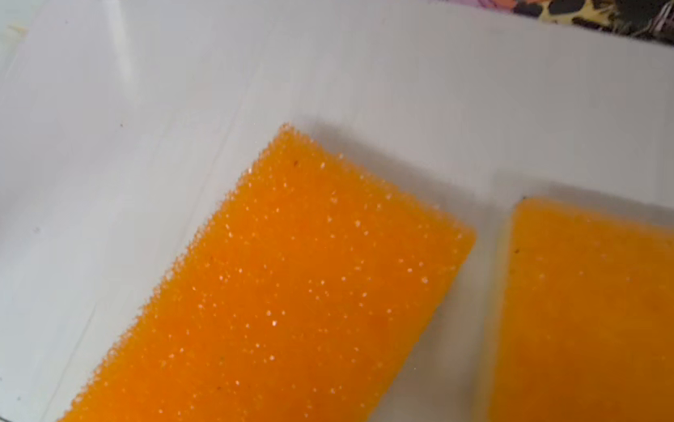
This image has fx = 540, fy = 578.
Give me the range from the camera to pixel (x=311, y=353). Report lengths in inches. Reply in plain English.
The camera is 5.8 inches from pixel (x=311, y=353).
Please report the distance between the lens and pixel (x=640, y=115). Report lengths in inches. Reply in plain English.
That's 8.7 inches.
How far away does pixel (x=599, y=162) sit from the point where this was shot? Report lengths in inches. Reply in plain English.
Somewhere near 8.3 inches.
How far would I have to move to get from pixel (x=311, y=353) to pixel (x=596, y=235) in a straight line? Report lengths in inches. Reply in plain English.
The distance is about 3.4 inches.
Determine the additional camera distance of pixel (x=493, y=254) over pixel (x=130, y=385). Report lengths in inches. Reply in plain English.
Roughly 2.2 inches.
